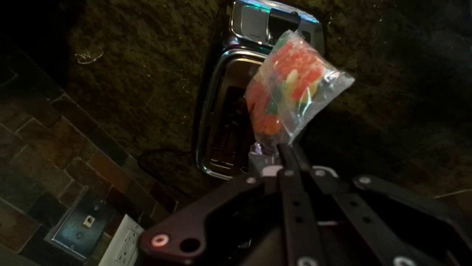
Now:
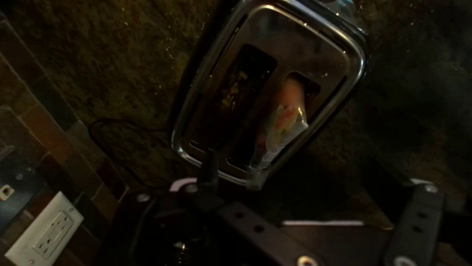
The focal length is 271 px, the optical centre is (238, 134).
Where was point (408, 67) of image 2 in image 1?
[390, 56]
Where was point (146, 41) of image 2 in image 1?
[166, 85]
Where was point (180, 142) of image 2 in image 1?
[203, 162]
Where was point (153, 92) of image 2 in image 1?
[180, 122]
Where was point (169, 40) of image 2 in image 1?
[183, 80]
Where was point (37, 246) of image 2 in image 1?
[118, 258]
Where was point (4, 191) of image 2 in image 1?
[88, 220]
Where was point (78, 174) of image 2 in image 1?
[137, 198]
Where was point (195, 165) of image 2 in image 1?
[218, 177]
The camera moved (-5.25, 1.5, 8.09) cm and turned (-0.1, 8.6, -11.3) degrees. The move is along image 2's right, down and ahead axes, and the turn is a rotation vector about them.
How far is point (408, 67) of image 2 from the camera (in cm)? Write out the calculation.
Same point in image 1: (390, 56)
Lens distortion: small
With the camera's turn undone = (390, 56) rotated by (0.1, -8.6, 11.3) degrees = (352, 86)
Parallax in x = 352 - 408 = -56 px
Pixels from centre = 352 - 238 = 114 px
Depth = (focal length × move right - pixels from centre × move ahead) / parallax = (271 × (-5.25) - 114 × 8.09) / (-56) = (-1422.75 - 922.26) / (-56) = -2345.01 / (-56) = 41.9 cm
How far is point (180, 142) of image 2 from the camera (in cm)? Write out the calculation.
Same point in image 1: (203, 162)
Lens distortion: small
With the camera's turn undone = (203, 162) rotated by (0.1, -8.6, 11.3) degrees = (156, 151)
Parallax in x = 156 - 180 = -24 px
Pixels from centre = 156 - 238 = -82 px
Depth = (focal length × move right - pixels from centre × move ahead) / parallax = (271 × (-5.25) - (-82) × 8.09) / (-24) = (-1422.75 - (-663.38)) / (-24) = -759.37 / (-24) = 31.6 cm
